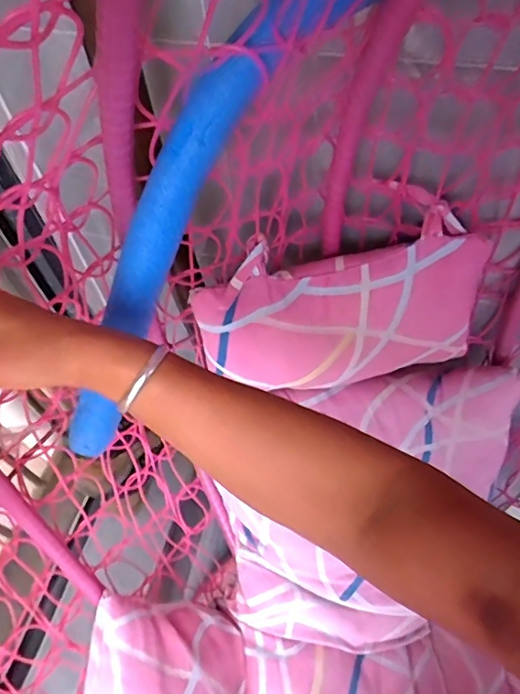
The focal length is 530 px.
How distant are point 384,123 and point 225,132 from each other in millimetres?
163

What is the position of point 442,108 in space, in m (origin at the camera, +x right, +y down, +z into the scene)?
(0.142, -0.185, 0.412)

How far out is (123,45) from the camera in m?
0.247

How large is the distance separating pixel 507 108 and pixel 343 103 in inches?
4.98

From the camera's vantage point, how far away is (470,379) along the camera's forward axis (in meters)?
0.681

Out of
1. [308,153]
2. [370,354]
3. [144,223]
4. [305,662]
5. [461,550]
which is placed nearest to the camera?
[461,550]

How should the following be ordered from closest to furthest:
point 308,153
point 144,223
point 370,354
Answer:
point 144,223 < point 308,153 < point 370,354

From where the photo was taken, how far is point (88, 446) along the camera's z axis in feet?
1.476

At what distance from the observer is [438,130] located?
43.6 centimetres

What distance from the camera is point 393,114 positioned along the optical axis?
43.5cm

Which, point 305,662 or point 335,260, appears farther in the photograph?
point 305,662

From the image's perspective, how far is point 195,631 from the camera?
0.682m

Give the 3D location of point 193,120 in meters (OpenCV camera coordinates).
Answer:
(-0.043, -0.146, 0.341)

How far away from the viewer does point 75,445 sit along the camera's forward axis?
0.447 meters

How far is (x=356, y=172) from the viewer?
0.534 metres

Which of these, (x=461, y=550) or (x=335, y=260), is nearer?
(x=461, y=550)

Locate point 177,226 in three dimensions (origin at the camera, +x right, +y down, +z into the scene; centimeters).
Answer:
(-5.8, -8.5, 37.4)

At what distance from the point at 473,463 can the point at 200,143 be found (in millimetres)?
566

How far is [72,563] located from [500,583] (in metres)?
0.517

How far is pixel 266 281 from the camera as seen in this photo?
1.884 feet

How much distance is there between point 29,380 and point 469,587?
260mm

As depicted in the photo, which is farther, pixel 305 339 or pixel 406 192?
pixel 305 339

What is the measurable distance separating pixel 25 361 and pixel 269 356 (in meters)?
0.338
